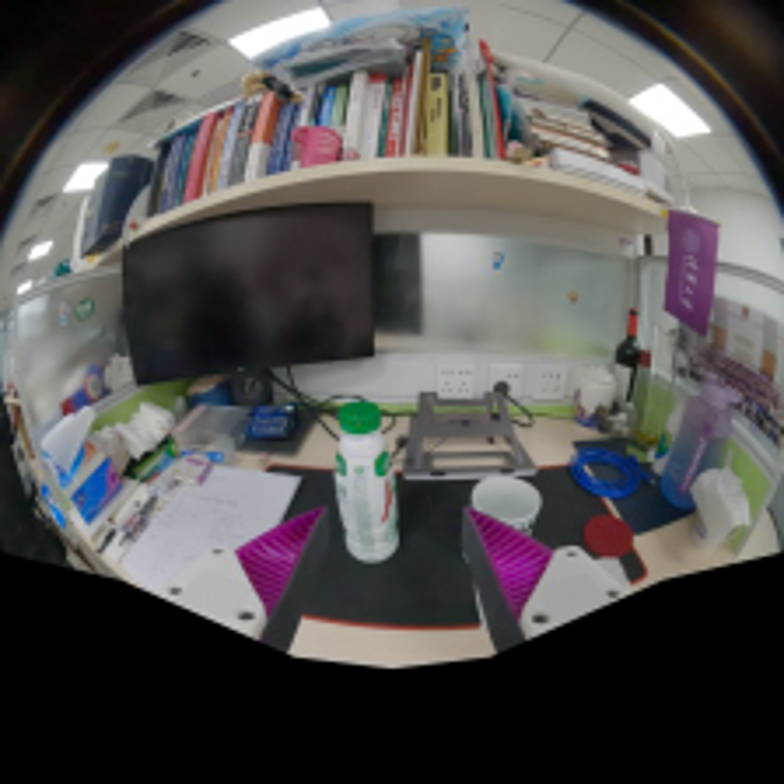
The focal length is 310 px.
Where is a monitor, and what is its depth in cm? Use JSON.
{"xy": [278, 288], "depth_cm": 53.4}
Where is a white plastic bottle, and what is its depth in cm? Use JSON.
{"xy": [362, 463], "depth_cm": 27.1}
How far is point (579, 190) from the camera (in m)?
0.32
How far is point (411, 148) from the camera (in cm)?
33.5
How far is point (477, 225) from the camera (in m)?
0.56
